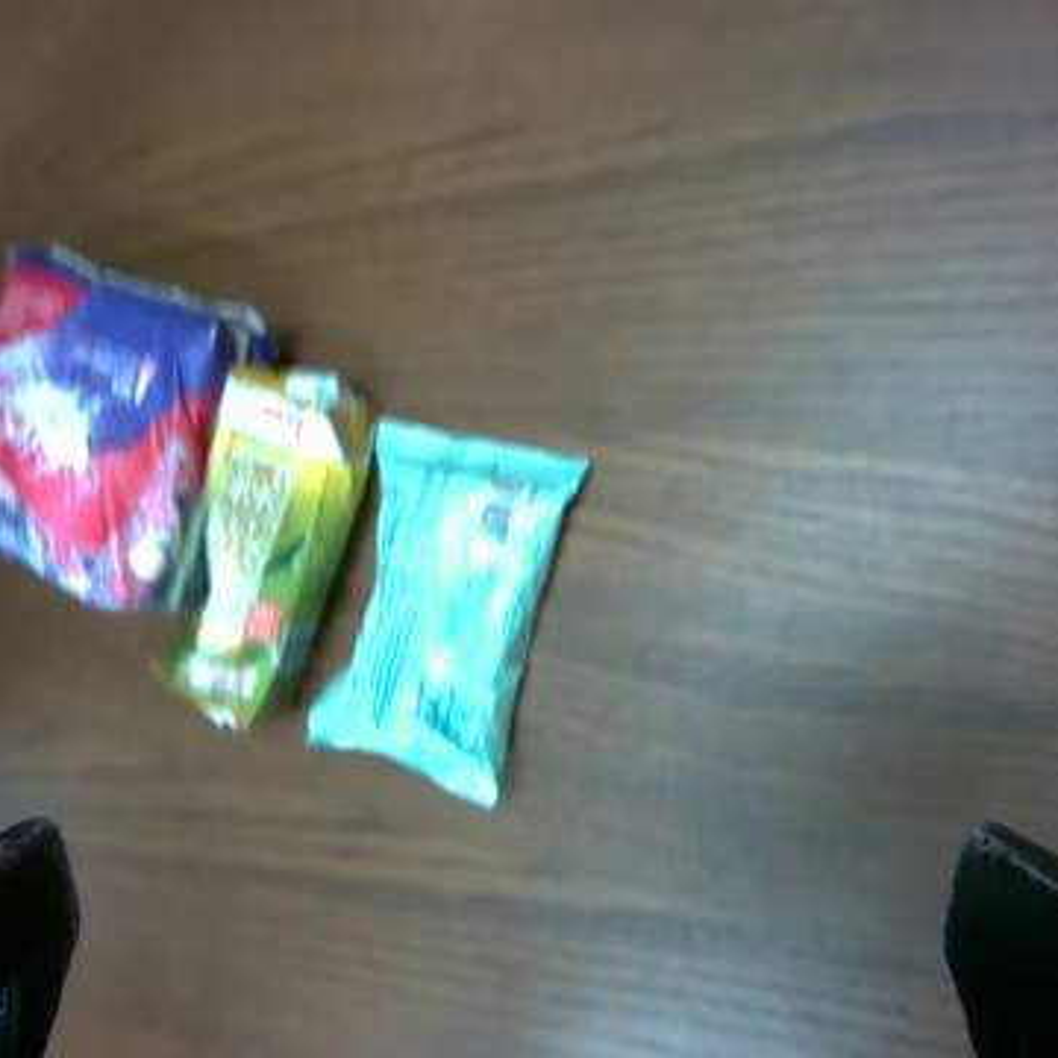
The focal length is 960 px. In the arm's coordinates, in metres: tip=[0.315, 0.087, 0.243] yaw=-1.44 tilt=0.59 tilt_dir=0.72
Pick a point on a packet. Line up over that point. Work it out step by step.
Packet: at (412, 706)
Spot straight below the gripper: (763, 659)
Offset right in the image: about -0.122 m
Offset up in the image: about -0.019 m
Image right, in the arm's axes = (cos(yaw), sin(yaw)) = (cos(-1.44), sin(-1.44)) = (0.130, -0.991)
Image up, in the arm's axes = (-sin(yaw), cos(yaw)) = (0.991, 0.130)
Move = offset right * image right + offset up * image up = -0.122 * (0.130, -0.991) + (-0.019) * (0.991, 0.130) = (-0.035, 0.118) m
New position = tip + move = (0.315, 0.087) + (-0.035, 0.118) = (0.280, 0.205) m
Distance to move = sqrt((-0.035)^2 + 0.118^2) = 0.123 m
Lined up before the move (within 0.02 m)? 0.123 >= 0.02, so no
